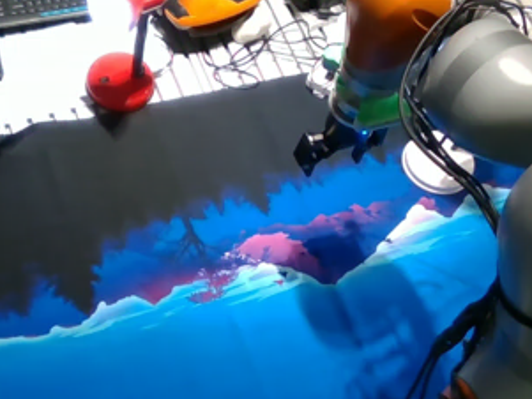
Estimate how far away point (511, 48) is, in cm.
83.6
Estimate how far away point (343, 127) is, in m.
1.197
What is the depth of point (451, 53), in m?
0.870
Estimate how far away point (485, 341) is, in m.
0.923
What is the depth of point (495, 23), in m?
0.873
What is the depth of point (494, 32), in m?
0.859
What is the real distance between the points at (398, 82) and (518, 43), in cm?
24.6
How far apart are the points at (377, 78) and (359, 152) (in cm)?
26.7
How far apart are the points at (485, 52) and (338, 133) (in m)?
0.380
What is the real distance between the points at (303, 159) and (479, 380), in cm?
48.2
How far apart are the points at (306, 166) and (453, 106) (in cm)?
45.3
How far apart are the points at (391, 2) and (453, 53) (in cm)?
12.5
